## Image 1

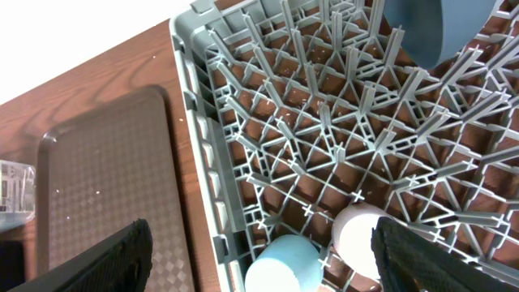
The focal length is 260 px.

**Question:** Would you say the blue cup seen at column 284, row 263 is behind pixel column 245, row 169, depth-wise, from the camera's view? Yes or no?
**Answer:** no

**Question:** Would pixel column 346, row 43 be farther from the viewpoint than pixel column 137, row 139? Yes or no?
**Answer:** no

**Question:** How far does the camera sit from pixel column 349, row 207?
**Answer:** 32.4 cm

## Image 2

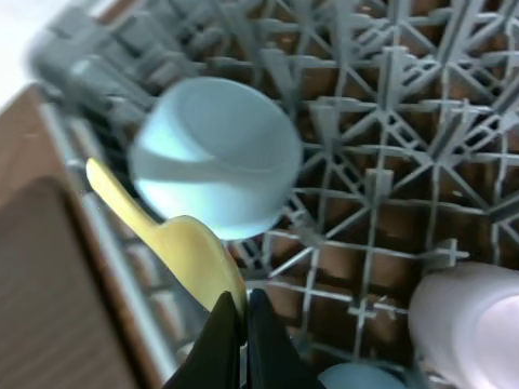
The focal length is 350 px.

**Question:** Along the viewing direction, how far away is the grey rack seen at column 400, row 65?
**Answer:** 22.4 cm

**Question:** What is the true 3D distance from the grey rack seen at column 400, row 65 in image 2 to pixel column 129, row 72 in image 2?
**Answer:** 26.6 cm

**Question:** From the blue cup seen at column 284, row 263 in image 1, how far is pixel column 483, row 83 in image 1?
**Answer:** 32.6 cm

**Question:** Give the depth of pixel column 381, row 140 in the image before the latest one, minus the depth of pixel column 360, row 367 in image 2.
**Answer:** 8.6 cm

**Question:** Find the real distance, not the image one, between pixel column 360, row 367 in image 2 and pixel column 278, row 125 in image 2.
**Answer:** 16.7 cm

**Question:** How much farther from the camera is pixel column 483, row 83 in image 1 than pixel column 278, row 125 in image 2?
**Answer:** 8.6 cm

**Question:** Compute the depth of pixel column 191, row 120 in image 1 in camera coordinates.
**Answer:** 33.5 cm

